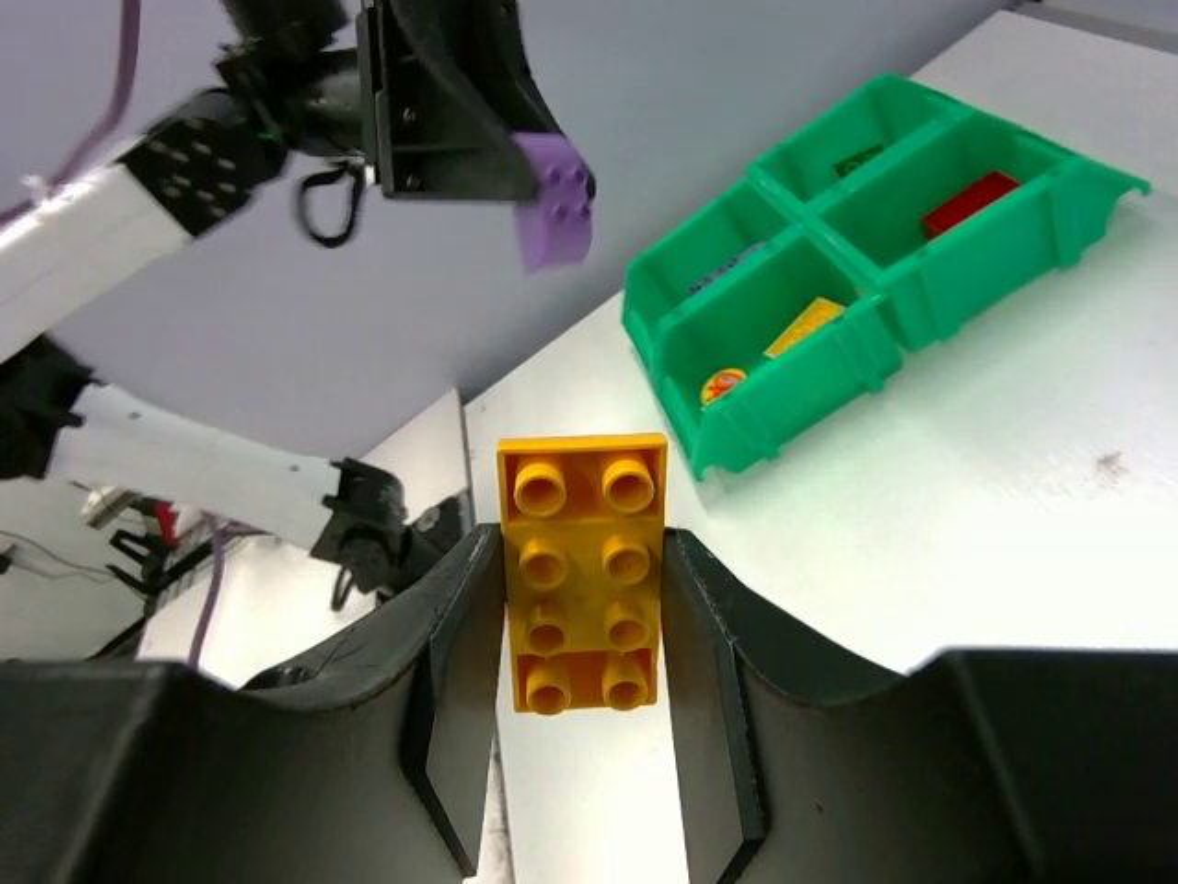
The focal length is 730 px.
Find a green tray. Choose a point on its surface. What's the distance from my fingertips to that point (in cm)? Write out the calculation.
Where the fingertips would meet: at (582, 540), depth ~ 14.9 cm
Green tray: at (823, 216), depth ~ 54.6 cm
Forward = object depth - fingertip depth = 54.6 - 14.9 = 39.7 cm
Right of the fingertips ~ 18.2 cm
Down from the fingertips ~ -18.9 cm
Straight-line distance = sqrt(forward**2 + right**2 + down**2) = sqrt(39.7**2 + 18.2**2 + (-18.9)**2) = 47.6 cm
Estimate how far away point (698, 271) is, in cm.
68.9
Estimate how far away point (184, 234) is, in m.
0.409
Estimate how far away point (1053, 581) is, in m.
0.383
